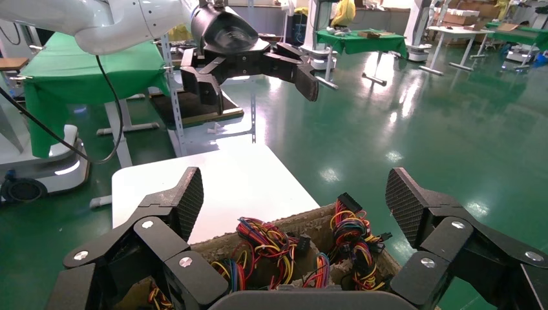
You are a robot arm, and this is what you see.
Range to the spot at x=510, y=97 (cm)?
320.1 cm

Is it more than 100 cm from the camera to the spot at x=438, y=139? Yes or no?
Yes

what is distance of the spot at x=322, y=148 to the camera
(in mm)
2258 mm

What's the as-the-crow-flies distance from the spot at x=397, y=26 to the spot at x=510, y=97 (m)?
2.221 m

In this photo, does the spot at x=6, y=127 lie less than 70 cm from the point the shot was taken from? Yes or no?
No

